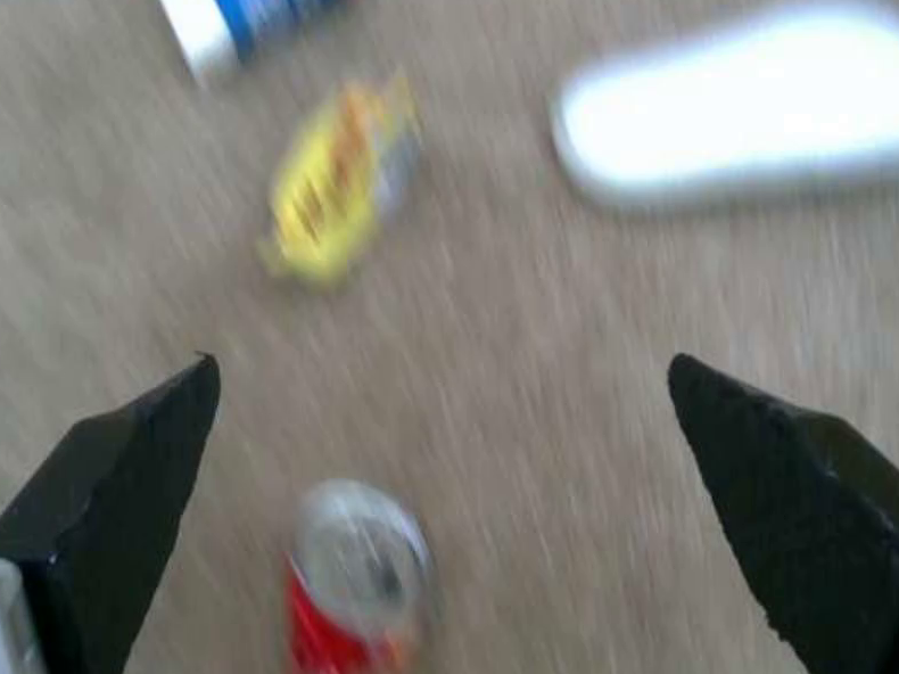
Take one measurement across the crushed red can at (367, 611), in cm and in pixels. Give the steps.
True size ≈ 6.3 cm
Endpoints: (289, 606), (424, 616)
Size in the image = √((424 − 289)² + (616 − 606)²) = 135 px
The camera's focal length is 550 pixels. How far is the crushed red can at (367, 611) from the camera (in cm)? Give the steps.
Distance = focal length × true size / size in the image = 550 × 6.3 / 135 = 25.7 cm
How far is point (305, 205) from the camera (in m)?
0.308
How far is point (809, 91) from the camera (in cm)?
36.6
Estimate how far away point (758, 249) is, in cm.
35.2
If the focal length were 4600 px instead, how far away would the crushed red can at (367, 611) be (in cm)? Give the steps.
Distance = focal length × true size / size in the image = 4600 × 6.3 / 135 = 214.7 cm
